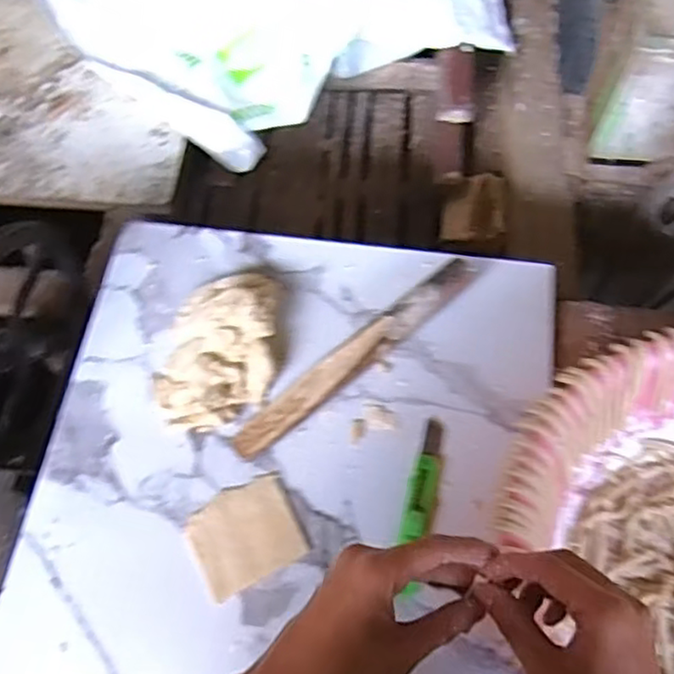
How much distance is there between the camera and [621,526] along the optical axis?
0.638 metres

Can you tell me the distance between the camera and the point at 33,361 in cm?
75.6

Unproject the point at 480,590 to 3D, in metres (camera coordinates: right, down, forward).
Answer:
(0.087, 0.153, 0.412)

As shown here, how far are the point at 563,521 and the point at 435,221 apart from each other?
71.4 centimetres

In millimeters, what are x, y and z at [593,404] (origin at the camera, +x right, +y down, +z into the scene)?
(226, 59, 591)

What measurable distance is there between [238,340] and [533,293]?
32.0 cm

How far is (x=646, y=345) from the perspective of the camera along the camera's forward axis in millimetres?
600

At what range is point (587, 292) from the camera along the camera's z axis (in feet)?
3.941

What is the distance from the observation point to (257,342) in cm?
69.5

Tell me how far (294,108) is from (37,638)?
0.838 m

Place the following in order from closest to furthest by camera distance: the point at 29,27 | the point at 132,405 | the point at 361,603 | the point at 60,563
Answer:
1. the point at 361,603
2. the point at 60,563
3. the point at 132,405
4. the point at 29,27

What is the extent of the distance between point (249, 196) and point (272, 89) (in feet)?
0.762

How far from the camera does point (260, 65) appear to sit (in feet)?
3.565

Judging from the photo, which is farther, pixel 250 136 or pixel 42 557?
pixel 250 136

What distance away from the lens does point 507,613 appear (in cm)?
39.9

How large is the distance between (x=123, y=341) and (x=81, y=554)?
0.221 m

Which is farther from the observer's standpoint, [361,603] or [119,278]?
[119,278]

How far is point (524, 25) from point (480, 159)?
0.253 metres

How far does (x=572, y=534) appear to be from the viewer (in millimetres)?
636

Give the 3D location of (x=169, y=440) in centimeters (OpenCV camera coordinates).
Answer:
(-16.8, 10.5, 69.2)

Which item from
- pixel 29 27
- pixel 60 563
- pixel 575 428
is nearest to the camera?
pixel 575 428

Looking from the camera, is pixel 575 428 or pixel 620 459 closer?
pixel 575 428

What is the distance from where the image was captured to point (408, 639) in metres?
0.393
